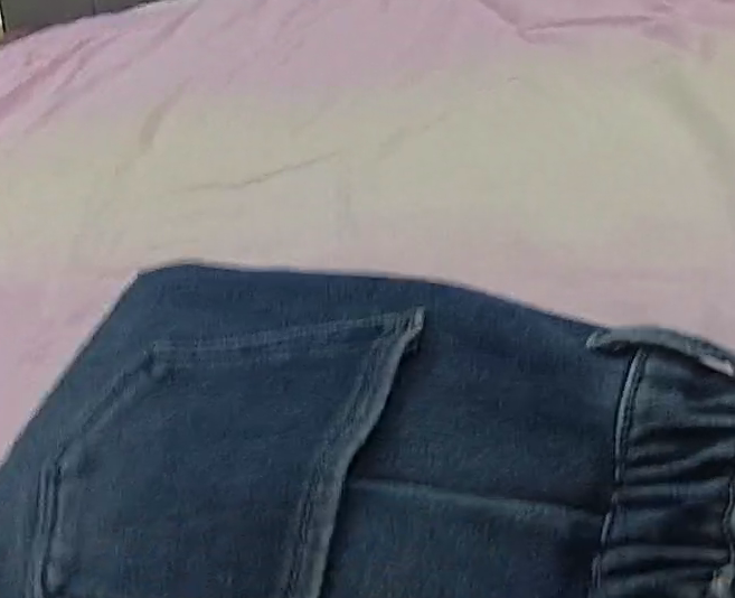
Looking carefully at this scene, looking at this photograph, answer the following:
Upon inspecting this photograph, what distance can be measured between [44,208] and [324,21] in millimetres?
324

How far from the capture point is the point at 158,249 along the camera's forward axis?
1.804ft

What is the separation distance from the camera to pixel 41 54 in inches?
38.48

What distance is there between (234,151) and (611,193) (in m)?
0.304

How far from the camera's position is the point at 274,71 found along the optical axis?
29.06 inches

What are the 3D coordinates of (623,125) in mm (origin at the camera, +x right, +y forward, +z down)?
(158, 504, -113)

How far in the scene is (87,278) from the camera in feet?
1.806

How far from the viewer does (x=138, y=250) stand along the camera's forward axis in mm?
558

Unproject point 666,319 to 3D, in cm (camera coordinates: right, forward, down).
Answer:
(13.6, 36.3, 0.8)

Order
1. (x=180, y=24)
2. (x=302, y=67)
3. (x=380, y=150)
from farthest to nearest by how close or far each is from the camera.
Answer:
(x=180, y=24), (x=302, y=67), (x=380, y=150)

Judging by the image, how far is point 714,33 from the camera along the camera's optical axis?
56.1 centimetres

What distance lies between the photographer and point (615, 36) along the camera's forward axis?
60.2cm

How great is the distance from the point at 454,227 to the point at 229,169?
21.6 centimetres

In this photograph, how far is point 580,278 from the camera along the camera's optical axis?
404mm

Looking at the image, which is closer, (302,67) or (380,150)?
(380,150)

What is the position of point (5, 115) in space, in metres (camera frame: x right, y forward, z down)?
(-0.429, 0.896, -0.222)

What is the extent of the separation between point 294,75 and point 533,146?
284 millimetres

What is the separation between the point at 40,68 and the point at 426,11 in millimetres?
500

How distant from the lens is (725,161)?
0.446 meters

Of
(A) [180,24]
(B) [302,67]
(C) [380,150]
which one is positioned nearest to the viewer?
(C) [380,150]

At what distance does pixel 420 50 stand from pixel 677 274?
14.79 inches

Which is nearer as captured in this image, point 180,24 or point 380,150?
point 380,150
